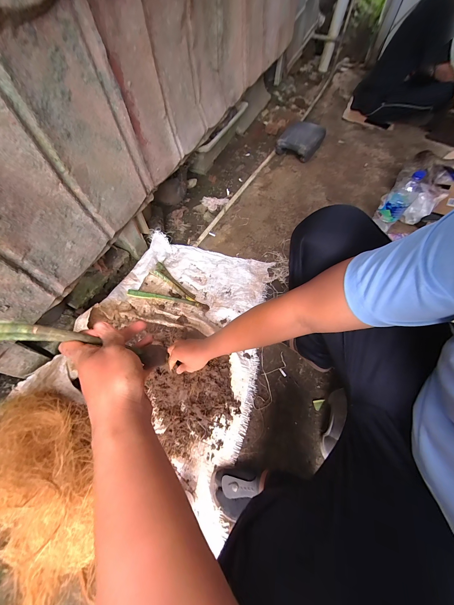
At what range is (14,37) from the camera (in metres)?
0.34

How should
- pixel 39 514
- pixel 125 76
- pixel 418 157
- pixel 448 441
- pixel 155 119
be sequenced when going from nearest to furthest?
pixel 448 441 < pixel 39 514 < pixel 125 76 < pixel 155 119 < pixel 418 157

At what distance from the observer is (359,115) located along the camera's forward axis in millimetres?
1384

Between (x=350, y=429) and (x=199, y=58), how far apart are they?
1.15m

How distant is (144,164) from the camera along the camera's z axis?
2.118ft

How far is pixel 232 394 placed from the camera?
670mm

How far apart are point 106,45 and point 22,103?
0.24 m

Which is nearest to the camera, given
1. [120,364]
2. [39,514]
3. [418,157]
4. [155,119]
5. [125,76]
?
[120,364]

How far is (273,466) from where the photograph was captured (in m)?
0.59

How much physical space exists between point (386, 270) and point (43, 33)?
26.02 inches

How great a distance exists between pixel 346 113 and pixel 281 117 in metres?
0.43

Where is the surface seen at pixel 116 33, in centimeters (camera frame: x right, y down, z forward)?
(-24.2, -59.0, 48.3)

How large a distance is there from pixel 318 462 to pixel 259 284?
58.0 centimetres

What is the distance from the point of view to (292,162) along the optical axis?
120.5 cm

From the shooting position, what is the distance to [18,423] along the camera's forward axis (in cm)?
44.6

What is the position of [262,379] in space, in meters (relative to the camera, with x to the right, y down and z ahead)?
(0.113, 0.243, 0.695)

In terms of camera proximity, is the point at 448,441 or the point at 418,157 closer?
the point at 448,441

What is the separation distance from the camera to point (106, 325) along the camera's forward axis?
10.88 inches

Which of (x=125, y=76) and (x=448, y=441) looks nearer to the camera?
(x=448, y=441)

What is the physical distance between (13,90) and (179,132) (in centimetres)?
48.2

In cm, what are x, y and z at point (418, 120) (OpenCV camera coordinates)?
(111.7, -106.2, 128.2)

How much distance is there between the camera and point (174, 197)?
1022 millimetres

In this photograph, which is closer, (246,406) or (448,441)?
(448,441)
